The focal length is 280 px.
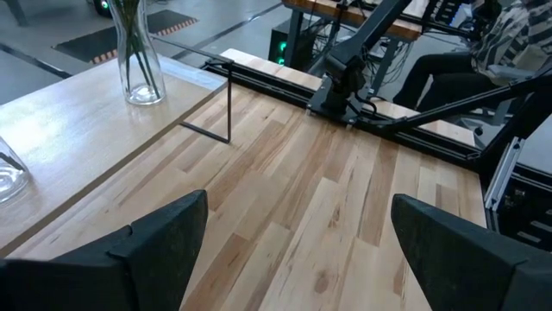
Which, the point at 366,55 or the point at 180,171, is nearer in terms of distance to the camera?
the point at 180,171

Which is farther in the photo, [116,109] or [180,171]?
[180,171]

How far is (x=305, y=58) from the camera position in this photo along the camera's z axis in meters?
2.199

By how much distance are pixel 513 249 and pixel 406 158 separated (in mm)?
633

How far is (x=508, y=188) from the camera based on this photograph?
646 millimetres

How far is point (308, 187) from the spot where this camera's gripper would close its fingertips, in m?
0.435

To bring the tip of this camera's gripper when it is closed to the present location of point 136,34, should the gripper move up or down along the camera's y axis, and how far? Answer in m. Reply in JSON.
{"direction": "up", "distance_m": 0.176}

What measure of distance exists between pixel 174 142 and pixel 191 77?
0.157 metres

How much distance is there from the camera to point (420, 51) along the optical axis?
274.6 centimetres

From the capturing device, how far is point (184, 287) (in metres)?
0.087

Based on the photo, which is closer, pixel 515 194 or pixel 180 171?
pixel 180 171

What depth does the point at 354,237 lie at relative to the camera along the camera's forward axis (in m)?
0.472

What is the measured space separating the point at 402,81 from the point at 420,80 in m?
0.411

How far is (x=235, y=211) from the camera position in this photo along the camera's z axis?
1.560 feet

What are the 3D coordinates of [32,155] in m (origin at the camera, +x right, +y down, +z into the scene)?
(-0.273, -0.002, 0.308)

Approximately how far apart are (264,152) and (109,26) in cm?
339.7

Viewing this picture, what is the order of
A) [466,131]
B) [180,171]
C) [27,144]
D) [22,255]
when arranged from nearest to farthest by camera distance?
[27,144]
[22,255]
[180,171]
[466,131]

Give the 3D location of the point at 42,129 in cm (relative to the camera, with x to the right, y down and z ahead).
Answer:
(-28.8, -3.5, 33.9)

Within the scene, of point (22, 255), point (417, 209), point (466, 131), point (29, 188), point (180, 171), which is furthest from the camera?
point (466, 131)

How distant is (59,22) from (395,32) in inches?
133.70

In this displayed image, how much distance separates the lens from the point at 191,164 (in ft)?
1.764

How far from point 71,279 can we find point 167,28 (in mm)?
3708

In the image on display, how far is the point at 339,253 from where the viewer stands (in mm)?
444

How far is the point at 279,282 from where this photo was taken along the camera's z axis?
0.398m

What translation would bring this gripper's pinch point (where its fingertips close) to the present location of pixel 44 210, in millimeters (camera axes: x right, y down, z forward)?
(-233, 31, 155)

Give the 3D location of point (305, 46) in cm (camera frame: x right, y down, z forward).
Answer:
(21.1, -83.8, 209.8)

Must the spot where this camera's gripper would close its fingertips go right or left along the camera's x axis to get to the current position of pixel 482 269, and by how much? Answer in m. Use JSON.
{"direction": "right", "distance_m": 0.039}
